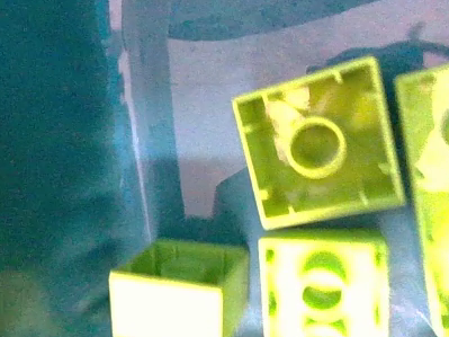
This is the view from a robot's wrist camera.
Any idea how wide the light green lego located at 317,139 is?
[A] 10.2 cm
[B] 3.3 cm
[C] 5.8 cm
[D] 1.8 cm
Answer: B
